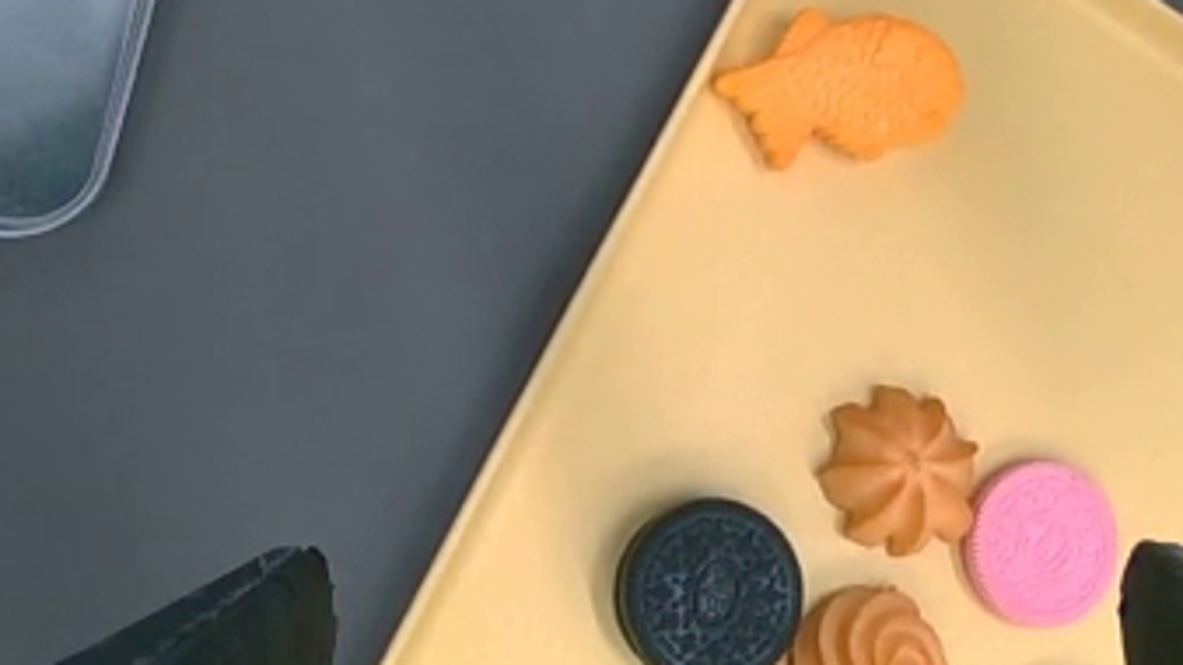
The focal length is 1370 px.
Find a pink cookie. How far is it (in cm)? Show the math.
Position in the image: (1041, 540)
Edges: (1039, 463), (1039, 624)
Size in the image = 624 − 463 = 161 px
Actual size ≈ 4.2 cm
Depth = focal length × actual size / size in the image = 1370 × 4.2 / 161 = 35.7 cm
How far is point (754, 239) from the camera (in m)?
0.347
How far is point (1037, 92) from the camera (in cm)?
37.5
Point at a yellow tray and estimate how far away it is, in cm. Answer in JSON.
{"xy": [1153, 278], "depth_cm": 38.2}
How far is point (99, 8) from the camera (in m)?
0.303
